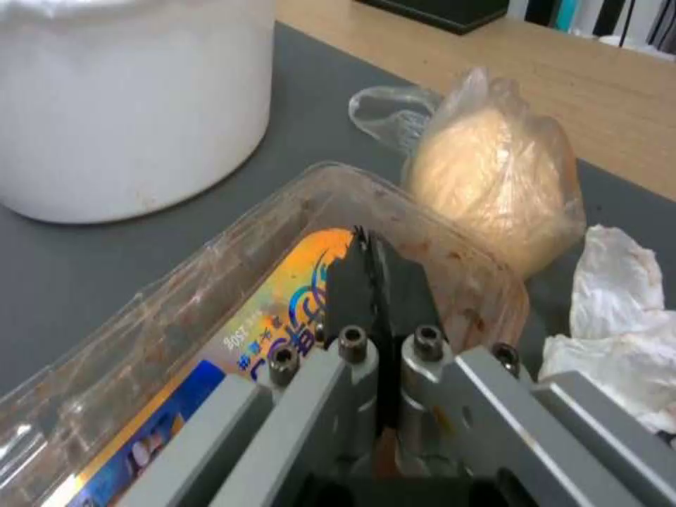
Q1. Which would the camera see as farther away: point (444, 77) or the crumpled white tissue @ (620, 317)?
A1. Point (444, 77) sits farther back.

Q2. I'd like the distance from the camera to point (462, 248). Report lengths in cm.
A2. Maybe 16 centimetres.

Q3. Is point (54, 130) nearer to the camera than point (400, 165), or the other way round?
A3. It's point (54, 130).

